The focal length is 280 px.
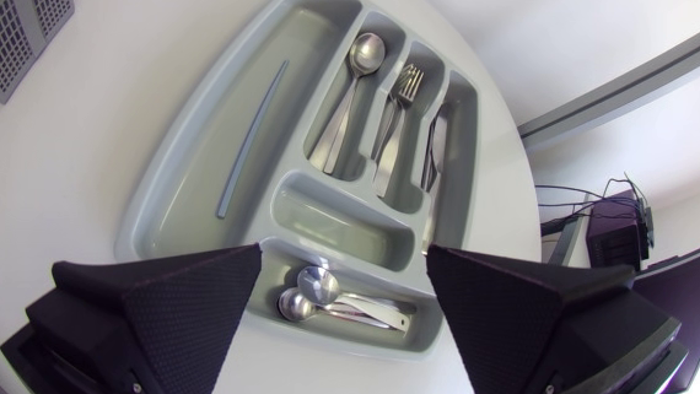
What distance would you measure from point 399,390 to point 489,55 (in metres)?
0.748

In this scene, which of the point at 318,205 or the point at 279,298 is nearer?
the point at 279,298

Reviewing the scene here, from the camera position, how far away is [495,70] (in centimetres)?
63.6

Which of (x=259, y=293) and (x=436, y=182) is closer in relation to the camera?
(x=259, y=293)

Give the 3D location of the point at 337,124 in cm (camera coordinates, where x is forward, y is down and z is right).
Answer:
(27.3, -7.2, -1.3)

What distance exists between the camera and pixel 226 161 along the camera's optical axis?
0.715 ft

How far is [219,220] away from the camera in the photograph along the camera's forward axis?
0.672 ft

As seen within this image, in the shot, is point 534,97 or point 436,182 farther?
point 534,97

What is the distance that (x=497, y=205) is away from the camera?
0.397m

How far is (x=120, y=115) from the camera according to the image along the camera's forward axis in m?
0.175

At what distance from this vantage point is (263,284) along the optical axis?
20.7 centimetres

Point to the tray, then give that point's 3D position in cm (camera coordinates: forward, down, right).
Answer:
(187, 157), at (19.5, -3.0, -13.0)

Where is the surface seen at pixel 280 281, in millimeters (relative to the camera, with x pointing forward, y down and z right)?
(215, 69, -56)

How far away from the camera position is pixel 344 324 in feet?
0.753

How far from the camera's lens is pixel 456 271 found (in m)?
0.090

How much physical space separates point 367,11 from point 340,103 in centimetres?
12.0

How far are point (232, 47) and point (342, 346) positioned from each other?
0.255m

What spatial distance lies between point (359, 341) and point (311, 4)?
372mm
